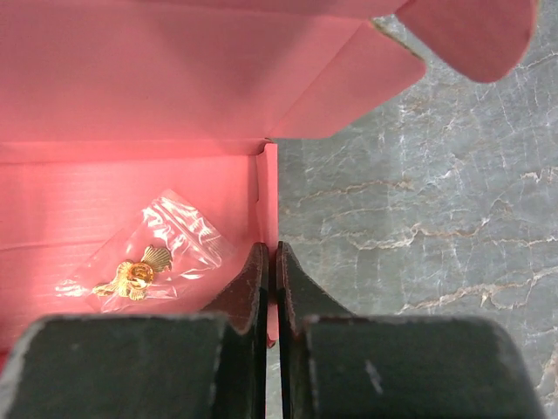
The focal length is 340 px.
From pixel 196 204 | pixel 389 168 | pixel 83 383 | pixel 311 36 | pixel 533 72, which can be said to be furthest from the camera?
pixel 533 72

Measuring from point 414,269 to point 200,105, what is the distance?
0.146 meters

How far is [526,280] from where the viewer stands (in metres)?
0.207

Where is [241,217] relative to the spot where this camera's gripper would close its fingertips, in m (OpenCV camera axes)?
(-0.014, -0.015, 0.006)

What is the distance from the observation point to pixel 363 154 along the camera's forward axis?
0.570 ft

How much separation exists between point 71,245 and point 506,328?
0.787 ft

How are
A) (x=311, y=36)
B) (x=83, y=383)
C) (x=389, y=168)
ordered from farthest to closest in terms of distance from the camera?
(x=389, y=168), (x=311, y=36), (x=83, y=383)

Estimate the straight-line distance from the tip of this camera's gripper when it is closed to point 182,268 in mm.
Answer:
40

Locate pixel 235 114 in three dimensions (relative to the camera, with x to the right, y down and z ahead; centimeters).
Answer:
(-1.3, -2.9, 10.3)

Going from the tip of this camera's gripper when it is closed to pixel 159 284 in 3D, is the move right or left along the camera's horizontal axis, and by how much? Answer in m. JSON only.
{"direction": "left", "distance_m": 0.049}

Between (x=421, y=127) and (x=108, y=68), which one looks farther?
(x=421, y=127)

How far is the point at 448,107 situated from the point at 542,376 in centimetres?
18.1

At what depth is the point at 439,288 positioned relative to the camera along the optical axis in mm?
191

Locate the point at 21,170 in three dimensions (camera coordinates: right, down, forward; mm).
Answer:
(-100, -15, 132)

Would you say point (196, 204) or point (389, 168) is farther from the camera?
point (389, 168)

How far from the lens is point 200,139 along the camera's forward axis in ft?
0.410

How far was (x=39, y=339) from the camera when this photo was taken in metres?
0.033

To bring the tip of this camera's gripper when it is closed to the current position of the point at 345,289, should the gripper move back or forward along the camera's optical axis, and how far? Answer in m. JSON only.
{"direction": "forward", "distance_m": 0.026}

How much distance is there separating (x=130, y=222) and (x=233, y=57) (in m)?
0.097

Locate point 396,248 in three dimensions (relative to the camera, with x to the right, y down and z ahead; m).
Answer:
(0.064, 0.020, 0.182)

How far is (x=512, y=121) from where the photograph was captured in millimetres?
197

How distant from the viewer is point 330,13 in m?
0.058

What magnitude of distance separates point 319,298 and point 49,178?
11.7 cm

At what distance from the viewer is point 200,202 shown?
0.150 meters

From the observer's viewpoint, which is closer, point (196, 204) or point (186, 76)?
point (186, 76)

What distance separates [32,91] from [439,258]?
19.3 centimetres

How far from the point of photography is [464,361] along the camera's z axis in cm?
3.1
